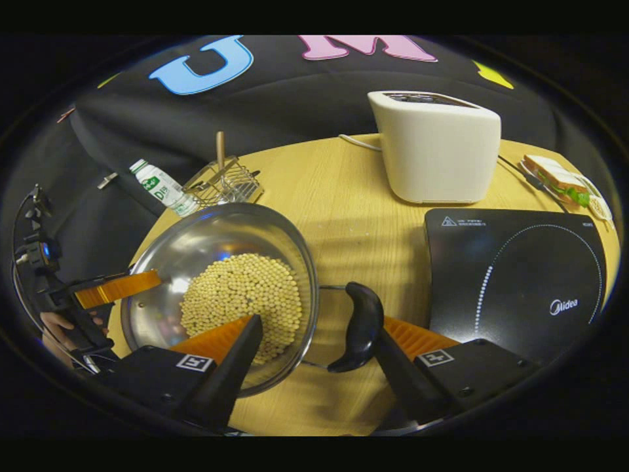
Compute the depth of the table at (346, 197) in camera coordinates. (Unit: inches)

approximately 11.1 in

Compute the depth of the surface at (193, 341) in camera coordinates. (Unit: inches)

approximately 3.3 in

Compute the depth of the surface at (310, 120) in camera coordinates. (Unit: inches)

approximately 18.9 in

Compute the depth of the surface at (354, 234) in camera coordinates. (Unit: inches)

approximately 9.3 in

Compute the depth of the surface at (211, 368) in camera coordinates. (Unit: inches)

approximately 2.3 in

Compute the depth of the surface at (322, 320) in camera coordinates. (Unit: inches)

approximately 7.0 in

